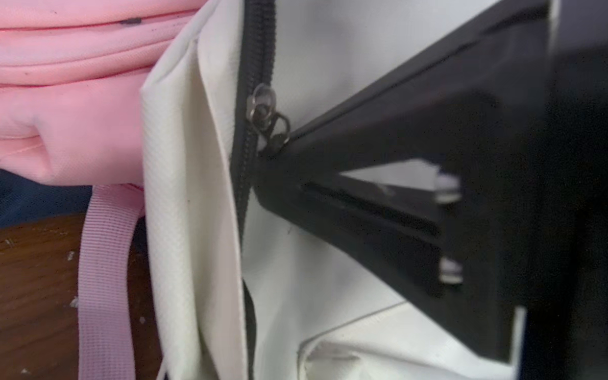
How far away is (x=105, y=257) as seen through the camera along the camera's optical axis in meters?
0.15

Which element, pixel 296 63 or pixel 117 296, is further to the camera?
pixel 117 296

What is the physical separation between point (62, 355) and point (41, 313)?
0.02 metres

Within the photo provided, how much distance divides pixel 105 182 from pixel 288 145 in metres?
0.08

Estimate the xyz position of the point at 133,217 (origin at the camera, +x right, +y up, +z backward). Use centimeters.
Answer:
(-8.6, -1.3, -15.9)

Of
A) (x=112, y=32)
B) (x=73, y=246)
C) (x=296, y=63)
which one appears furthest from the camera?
(x=73, y=246)

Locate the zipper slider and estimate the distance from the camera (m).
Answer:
(263, 103), 0.096 m

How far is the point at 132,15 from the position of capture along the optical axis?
0.461 feet

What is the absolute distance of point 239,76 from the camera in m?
0.09

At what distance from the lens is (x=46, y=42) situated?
119 mm

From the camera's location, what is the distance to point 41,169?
116 mm

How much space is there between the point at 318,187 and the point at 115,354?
122mm

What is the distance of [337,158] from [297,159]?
0.01 m

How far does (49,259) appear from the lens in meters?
0.15

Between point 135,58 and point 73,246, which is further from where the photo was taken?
point 73,246

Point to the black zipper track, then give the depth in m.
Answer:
[267, 8], 0.102 m

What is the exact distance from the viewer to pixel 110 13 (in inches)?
5.29

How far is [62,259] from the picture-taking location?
0.15 m

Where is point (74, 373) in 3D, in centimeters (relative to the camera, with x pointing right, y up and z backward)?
(-10.2, -7.7, -13.6)
